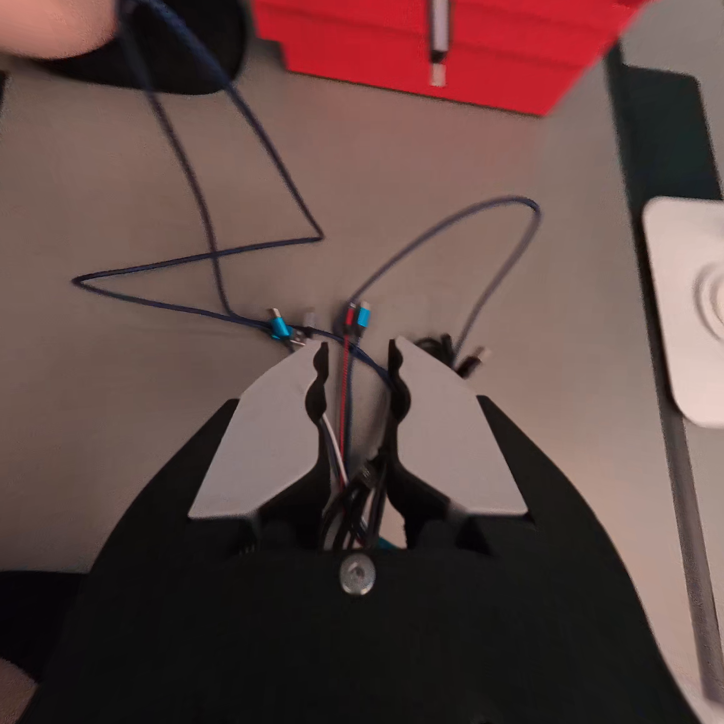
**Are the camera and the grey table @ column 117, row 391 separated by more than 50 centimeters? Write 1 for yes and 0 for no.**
0

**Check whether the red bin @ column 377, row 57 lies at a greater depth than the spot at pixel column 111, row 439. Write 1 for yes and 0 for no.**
1

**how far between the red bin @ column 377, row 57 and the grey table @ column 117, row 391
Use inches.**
roughly 14.0 inches

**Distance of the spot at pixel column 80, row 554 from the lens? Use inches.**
roughly 8.2 inches

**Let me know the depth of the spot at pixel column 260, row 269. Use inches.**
roughly 10.1 inches

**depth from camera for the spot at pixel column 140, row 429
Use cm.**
roughly 22.6 centimeters

